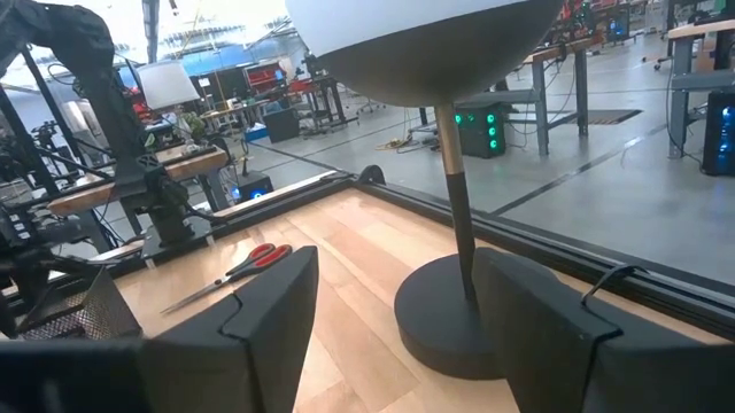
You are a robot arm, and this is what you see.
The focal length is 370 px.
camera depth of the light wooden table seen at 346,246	580 mm
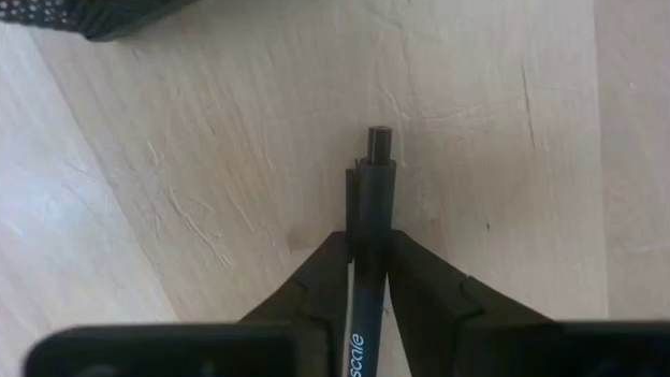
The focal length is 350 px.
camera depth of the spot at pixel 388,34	77 mm
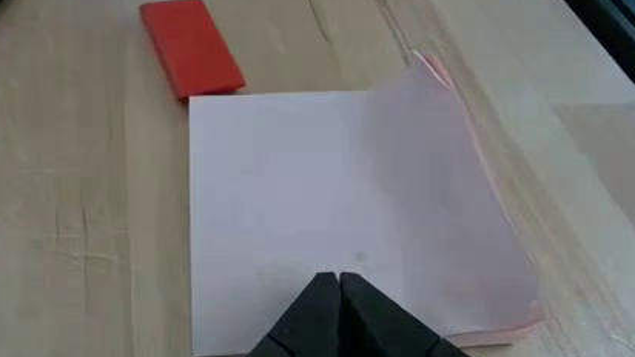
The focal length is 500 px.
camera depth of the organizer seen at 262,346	70 mm
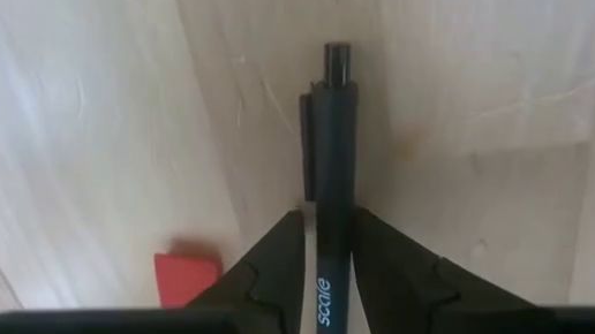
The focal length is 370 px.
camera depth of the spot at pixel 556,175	89 mm
